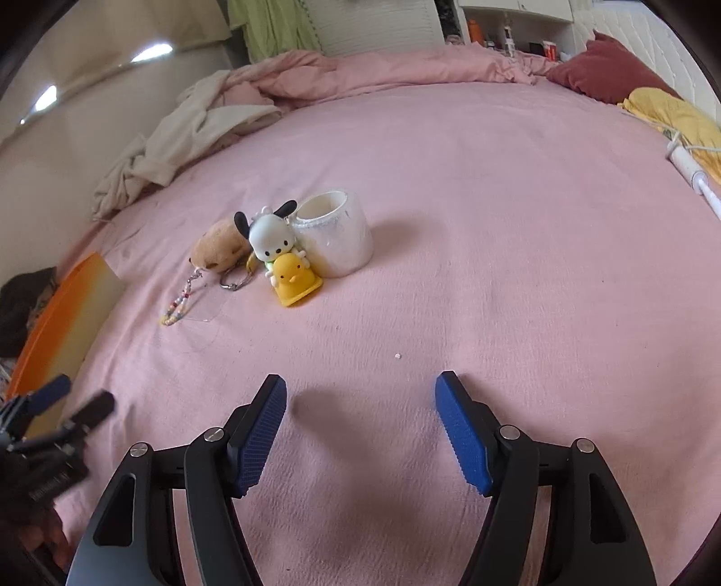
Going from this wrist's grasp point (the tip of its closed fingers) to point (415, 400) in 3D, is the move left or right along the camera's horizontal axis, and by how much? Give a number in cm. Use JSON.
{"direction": "right", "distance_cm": 2.1}

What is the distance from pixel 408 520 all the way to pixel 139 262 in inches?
15.85

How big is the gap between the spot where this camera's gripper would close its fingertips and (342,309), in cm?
4.0

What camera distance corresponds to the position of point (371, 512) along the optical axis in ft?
0.261

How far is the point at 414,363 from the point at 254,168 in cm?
39.6

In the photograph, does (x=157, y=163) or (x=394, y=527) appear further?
(x=157, y=163)

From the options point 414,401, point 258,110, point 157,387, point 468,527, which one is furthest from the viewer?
point 258,110

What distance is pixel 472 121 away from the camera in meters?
0.300

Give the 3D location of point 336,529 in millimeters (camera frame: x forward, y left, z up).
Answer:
(77, 9, -82)

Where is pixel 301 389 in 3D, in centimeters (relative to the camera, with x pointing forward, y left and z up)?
(12.1, 2.7, -3.8)

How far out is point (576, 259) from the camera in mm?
122

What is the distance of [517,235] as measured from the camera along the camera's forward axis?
0.146m

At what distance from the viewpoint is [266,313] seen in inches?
6.23

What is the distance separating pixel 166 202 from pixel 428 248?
1.893 ft

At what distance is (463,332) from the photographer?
0.118 metres

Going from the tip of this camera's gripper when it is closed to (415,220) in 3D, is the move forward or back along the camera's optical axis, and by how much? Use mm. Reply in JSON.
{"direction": "forward", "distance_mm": 50}

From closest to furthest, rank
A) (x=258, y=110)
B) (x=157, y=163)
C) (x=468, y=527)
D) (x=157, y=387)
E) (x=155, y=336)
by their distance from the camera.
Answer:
1. (x=468, y=527)
2. (x=157, y=387)
3. (x=155, y=336)
4. (x=157, y=163)
5. (x=258, y=110)

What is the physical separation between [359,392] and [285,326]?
0.060 meters

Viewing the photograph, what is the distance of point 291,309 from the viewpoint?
155 mm

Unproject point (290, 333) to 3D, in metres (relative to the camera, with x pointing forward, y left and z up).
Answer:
(0.144, 0.037, -0.015)

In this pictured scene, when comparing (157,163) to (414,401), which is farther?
(157,163)

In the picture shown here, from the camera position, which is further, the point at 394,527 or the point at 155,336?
the point at 155,336

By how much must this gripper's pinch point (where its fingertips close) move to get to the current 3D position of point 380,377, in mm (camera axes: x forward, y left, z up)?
(-14, -7, 6)

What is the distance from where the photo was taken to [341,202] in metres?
0.155

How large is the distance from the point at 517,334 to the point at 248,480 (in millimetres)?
118

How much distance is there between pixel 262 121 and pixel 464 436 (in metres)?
0.895

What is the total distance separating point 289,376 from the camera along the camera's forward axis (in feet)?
0.415
